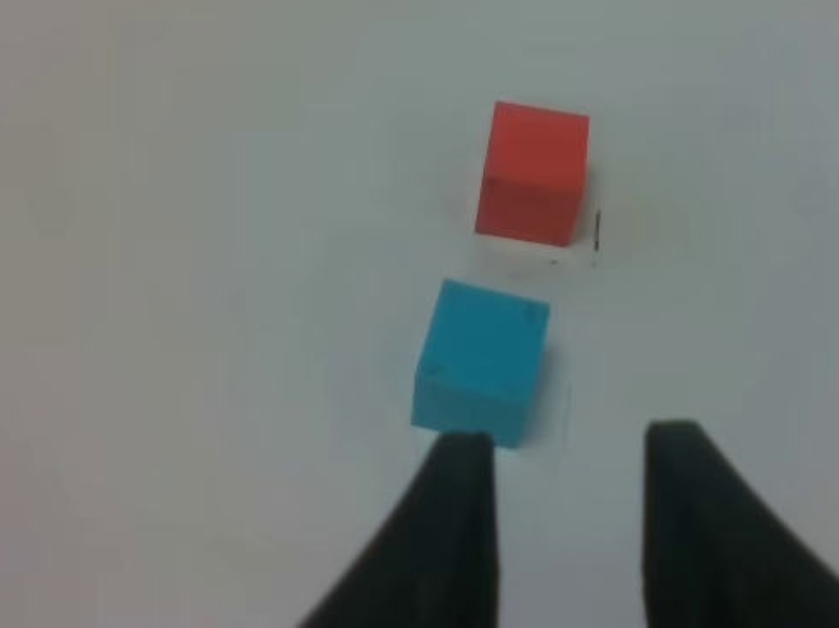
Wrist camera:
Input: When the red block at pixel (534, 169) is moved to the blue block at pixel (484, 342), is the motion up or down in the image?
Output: Down.
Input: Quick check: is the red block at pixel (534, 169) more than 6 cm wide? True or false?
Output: False.
